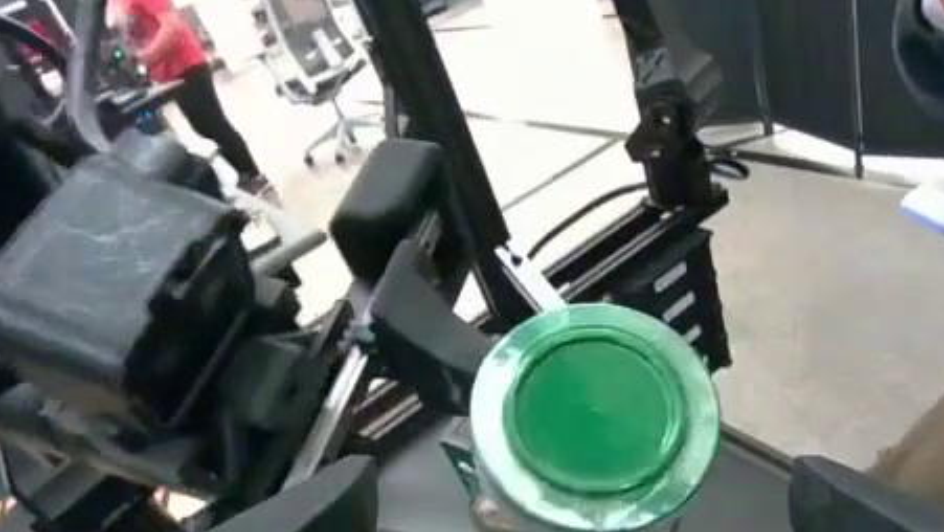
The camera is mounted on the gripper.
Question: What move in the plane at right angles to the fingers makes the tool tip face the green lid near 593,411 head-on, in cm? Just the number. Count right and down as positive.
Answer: +0.2, -0.7

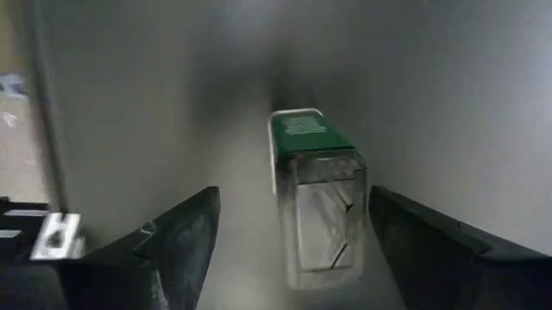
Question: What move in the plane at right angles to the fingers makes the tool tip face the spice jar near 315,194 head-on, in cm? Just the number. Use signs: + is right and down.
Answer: +0.5, -0.4

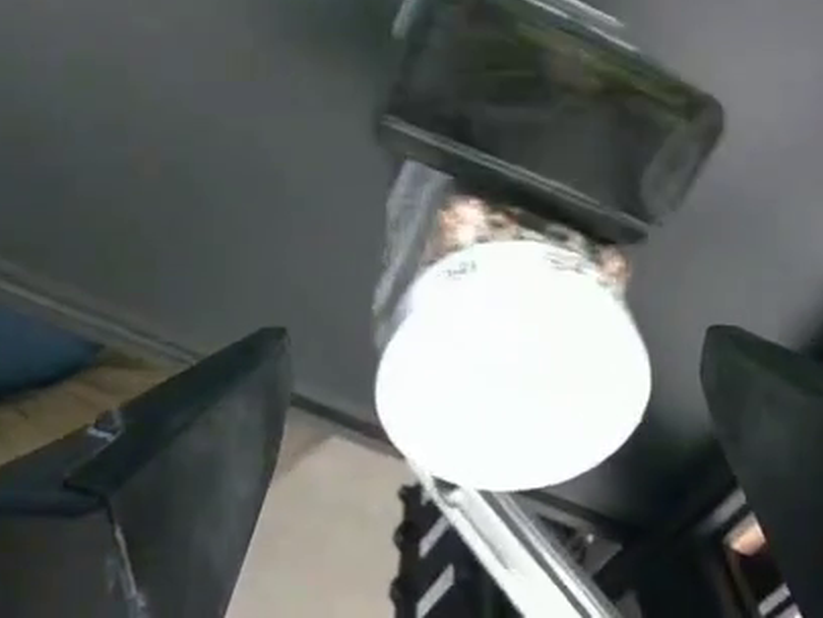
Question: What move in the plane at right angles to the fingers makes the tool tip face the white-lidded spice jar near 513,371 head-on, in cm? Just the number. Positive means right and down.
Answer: +0.2, +1.0

